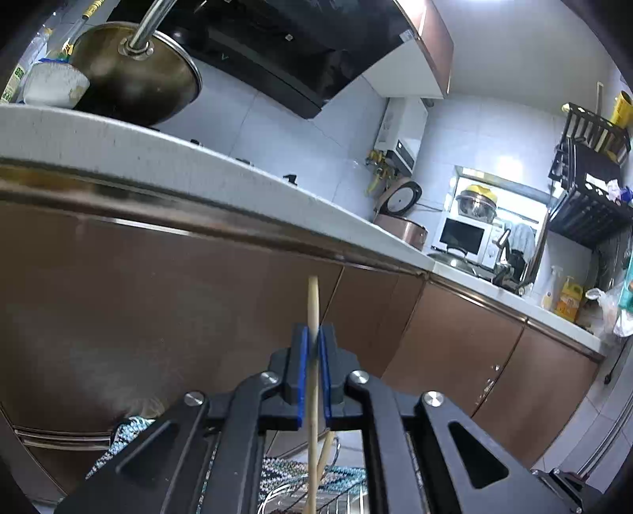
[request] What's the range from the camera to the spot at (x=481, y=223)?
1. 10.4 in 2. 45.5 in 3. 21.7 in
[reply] 2. 45.5 in
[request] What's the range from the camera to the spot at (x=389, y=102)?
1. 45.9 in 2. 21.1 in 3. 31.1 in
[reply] 1. 45.9 in
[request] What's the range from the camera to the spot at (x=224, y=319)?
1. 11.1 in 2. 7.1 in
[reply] 1. 11.1 in
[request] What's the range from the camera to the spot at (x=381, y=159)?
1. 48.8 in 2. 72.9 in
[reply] 1. 48.8 in
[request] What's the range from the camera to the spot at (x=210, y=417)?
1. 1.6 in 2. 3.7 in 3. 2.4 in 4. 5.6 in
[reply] 3. 2.4 in
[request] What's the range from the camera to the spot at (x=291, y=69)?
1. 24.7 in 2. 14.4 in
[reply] 1. 24.7 in
